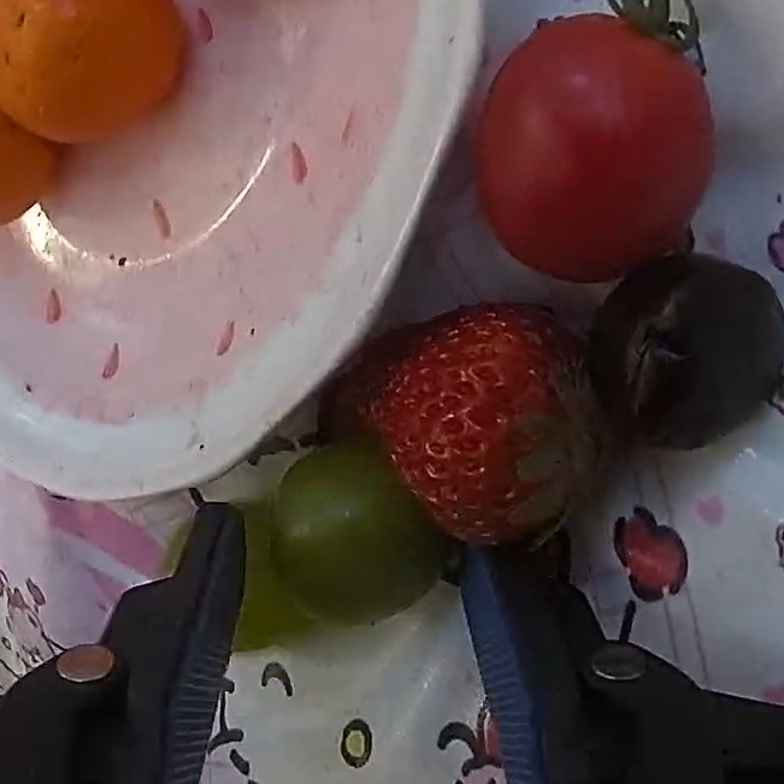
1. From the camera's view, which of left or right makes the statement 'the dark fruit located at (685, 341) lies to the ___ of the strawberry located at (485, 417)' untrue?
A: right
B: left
B: left
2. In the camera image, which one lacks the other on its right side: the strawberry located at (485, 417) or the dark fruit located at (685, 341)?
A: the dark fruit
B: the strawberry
A: the dark fruit
